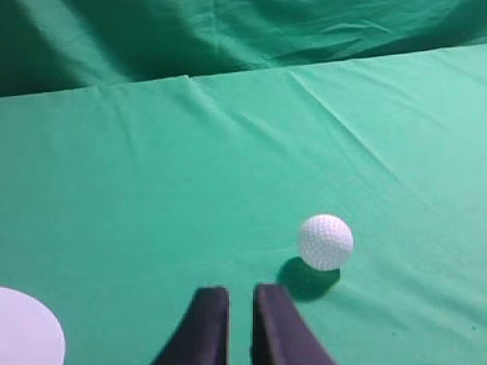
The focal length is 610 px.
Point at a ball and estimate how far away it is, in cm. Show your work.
Pixel: (325, 236)
Endpoints: (326, 214), (326, 269)
Size in the image = 269 − 214 = 55 px
True size ≈ 3.8 cm
Distance = focal length × true size / size in the image = 610 × 3.8 / 55 = 42.1 cm
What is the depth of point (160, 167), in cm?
57.0
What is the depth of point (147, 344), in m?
0.382
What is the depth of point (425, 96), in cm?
71.3
